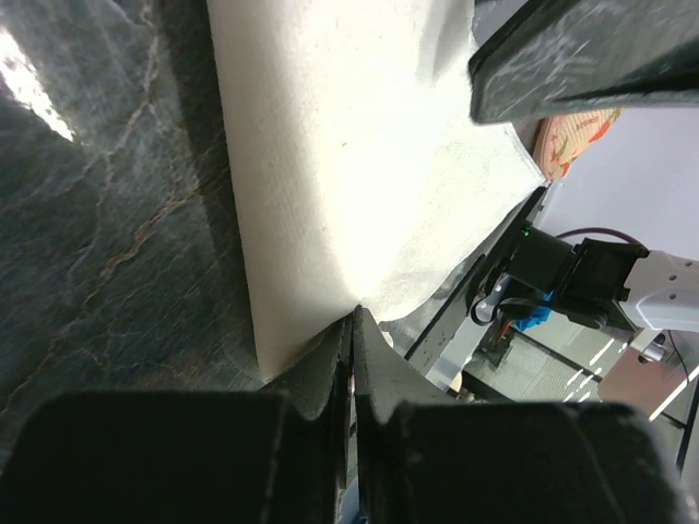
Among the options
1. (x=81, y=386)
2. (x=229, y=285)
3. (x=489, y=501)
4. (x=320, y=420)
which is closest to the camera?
(x=489, y=501)

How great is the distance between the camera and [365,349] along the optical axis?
0.347 feet

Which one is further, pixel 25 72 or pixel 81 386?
pixel 81 386

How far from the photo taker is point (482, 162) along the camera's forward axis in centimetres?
13.0

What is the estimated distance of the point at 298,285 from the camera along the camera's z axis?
10.2cm

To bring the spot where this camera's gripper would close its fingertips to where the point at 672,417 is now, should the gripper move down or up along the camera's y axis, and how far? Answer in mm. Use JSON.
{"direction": "down", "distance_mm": 1549}

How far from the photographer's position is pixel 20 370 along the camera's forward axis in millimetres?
68

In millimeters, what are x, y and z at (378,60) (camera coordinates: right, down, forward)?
(5, -43, 90)

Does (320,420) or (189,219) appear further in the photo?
(189,219)

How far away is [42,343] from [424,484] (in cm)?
6.7

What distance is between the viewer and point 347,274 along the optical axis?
115 mm

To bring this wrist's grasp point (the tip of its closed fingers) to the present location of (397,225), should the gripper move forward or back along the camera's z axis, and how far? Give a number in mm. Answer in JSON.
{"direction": "back", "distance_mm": 24}

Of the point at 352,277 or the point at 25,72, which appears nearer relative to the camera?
the point at 25,72

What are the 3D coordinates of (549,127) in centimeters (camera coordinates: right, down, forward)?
(14.5, -10.2, 31.7)

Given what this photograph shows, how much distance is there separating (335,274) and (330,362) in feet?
0.078

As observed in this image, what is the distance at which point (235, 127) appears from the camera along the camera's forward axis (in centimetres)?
7.5

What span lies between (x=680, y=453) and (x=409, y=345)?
4.974 metres

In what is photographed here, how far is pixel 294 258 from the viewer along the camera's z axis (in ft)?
0.319

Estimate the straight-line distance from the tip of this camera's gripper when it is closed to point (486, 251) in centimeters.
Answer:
31.2

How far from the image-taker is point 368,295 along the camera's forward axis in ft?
0.433

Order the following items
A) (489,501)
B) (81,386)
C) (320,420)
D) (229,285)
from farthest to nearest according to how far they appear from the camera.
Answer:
(229,285) → (81,386) → (320,420) → (489,501)

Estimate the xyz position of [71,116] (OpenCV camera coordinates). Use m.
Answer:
(-0.038, -0.019, 0.056)

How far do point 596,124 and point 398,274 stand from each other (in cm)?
30.4

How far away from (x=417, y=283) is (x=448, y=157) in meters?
0.047

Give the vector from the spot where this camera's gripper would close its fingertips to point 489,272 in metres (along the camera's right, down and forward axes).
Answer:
(0.142, -0.010, 0.297)

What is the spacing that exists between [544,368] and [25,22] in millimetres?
4469

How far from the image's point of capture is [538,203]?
521mm
